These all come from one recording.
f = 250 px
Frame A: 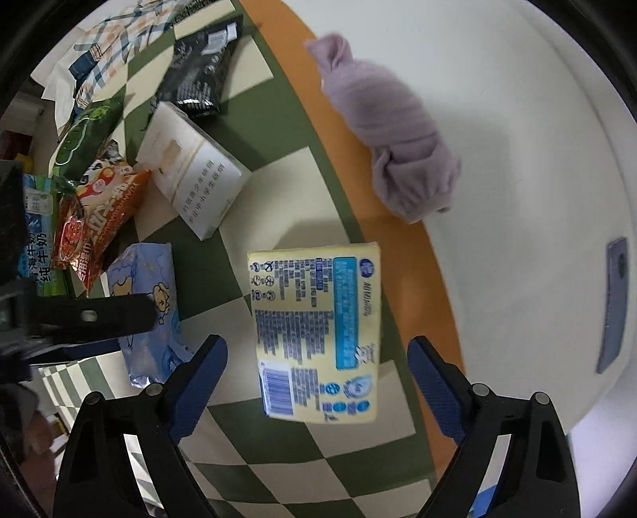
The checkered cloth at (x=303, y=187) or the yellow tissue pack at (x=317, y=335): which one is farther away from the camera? checkered cloth
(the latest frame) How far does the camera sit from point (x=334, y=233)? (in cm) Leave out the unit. 16.0
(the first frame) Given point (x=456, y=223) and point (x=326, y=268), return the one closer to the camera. point (x=326, y=268)
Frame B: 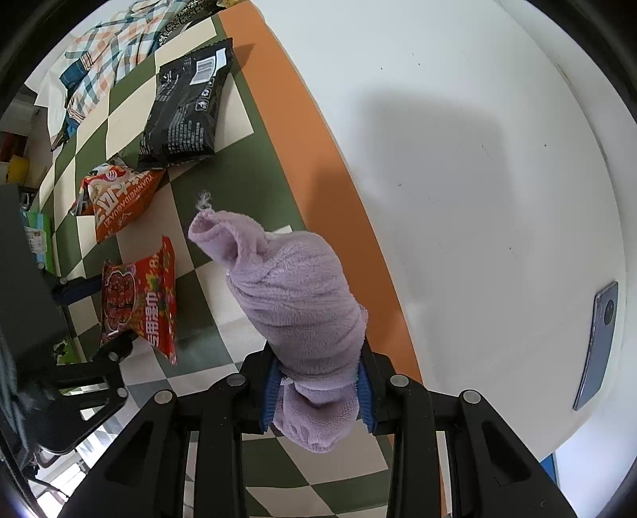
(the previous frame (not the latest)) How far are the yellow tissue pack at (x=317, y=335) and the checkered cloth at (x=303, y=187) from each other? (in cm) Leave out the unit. 9.8
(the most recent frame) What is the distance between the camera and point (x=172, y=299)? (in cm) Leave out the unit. 14.5
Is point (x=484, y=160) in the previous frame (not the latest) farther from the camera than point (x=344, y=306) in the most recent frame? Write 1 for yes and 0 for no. 1
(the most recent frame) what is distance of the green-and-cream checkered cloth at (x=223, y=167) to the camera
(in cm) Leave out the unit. 15.0
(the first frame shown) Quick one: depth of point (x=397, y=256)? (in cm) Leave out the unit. 15.6
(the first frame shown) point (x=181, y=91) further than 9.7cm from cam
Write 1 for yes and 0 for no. 1
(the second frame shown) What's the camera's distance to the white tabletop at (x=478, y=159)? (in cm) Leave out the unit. 13.1
